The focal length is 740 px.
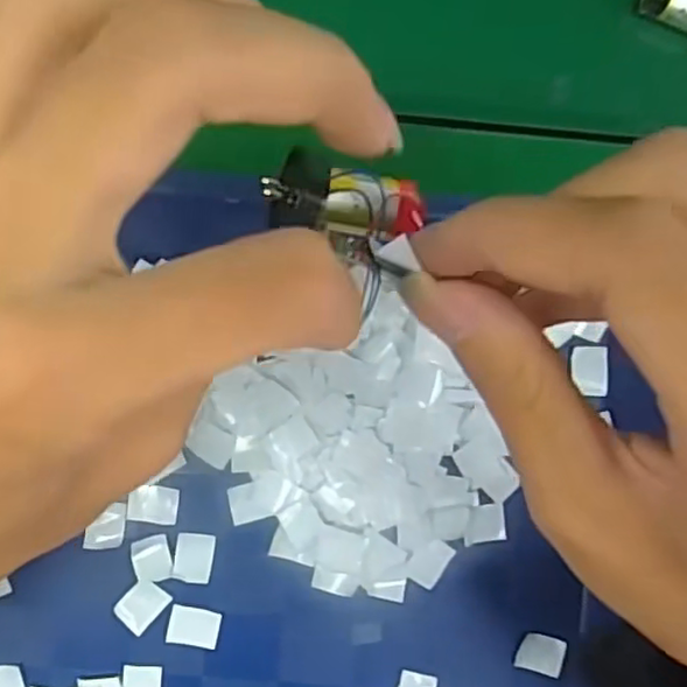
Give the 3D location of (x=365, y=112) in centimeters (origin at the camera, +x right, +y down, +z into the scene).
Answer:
(0.3, -3.9, 12.9)

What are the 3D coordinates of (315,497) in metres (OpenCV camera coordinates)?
(-0.012, 0.062, 0.290)

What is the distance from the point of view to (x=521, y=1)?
1.053ft

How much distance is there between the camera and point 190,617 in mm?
284

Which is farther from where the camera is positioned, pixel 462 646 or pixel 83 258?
pixel 462 646

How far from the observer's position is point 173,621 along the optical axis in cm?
28.3

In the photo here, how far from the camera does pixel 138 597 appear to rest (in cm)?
28.0

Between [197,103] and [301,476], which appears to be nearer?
[197,103]

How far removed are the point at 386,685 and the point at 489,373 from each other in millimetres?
190

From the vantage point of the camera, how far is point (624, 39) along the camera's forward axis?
325 millimetres

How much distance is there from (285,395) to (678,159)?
17.8cm

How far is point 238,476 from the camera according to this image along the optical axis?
290 mm

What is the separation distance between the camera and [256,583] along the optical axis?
28.9cm

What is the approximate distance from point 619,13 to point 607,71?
0.075ft

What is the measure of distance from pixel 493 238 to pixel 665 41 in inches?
9.43

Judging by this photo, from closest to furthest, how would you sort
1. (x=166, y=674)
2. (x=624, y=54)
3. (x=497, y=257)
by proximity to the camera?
(x=497, y=257), (x=166, y=674), (x=624, y=54)

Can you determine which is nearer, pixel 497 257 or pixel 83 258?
pixel 83 258

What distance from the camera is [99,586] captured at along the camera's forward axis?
279 millimetres

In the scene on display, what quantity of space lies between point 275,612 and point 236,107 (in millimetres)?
229

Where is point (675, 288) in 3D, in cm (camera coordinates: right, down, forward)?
(5.4, -0.8, 12.8)

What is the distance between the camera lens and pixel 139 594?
0.280 meters

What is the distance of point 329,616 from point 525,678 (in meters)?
0.086

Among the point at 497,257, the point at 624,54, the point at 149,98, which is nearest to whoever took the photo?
the point at 149,98
